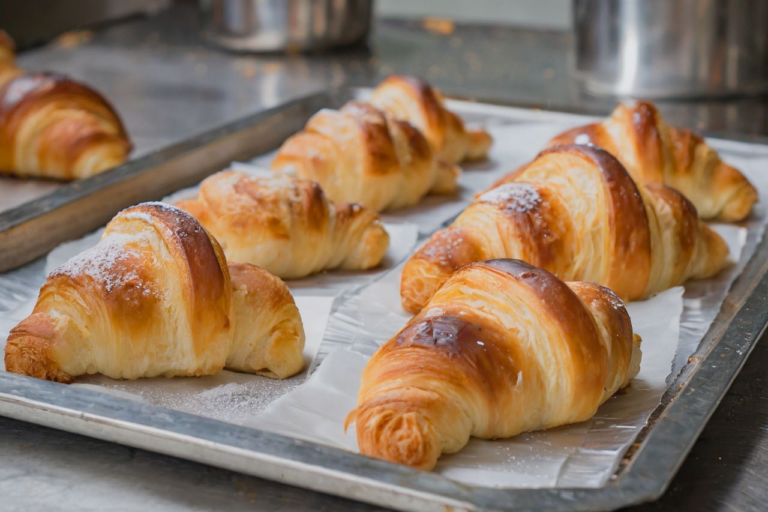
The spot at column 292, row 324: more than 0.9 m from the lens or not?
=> No
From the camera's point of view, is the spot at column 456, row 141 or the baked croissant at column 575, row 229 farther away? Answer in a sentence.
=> Of the baked croissant at column 575, row 229 and the spot at column 456, row 141, the one farther from the camera is the spot at column 456, row 141.
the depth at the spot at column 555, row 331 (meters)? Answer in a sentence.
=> The image puts the spot at column 555, row 331 at a depth of 0.543 m.
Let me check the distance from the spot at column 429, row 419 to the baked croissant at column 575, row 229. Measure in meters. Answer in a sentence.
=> As the crow flies, the spot at column 429, row 419 to the baked croissant at column 575, row 229 is 0.171 m.
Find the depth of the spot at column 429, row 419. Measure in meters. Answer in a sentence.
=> The distance between the lens and the spot at column 429, row 419 is 0.521 m.
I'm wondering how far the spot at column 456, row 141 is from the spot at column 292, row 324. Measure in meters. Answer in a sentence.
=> The Euclidean distance from the spot at column 292, row 324 to the spot at column 456, row 141 measures 0.278 m.
